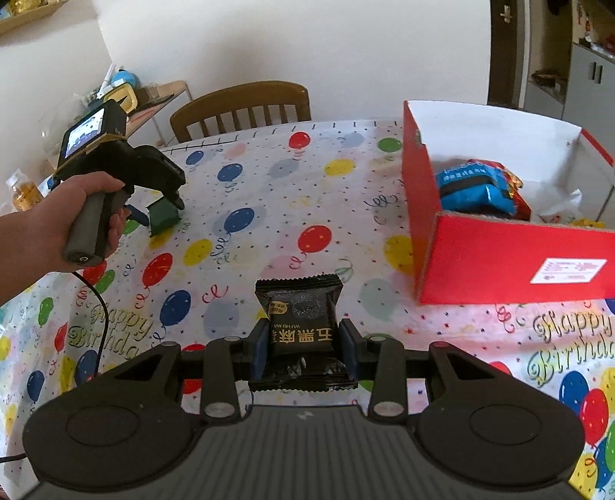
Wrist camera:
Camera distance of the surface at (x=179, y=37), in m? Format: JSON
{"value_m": 0.838}
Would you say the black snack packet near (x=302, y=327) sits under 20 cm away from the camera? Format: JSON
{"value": true}
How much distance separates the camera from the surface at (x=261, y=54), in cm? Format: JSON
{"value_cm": 91.6}
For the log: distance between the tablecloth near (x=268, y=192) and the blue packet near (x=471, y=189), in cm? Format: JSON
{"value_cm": 26.0}
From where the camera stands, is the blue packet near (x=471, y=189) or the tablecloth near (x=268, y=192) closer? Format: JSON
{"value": "blue packet"}
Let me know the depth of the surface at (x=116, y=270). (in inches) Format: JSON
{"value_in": 13.4}
